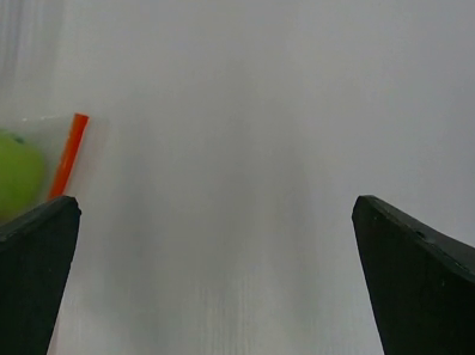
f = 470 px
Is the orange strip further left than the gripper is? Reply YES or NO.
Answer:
YES
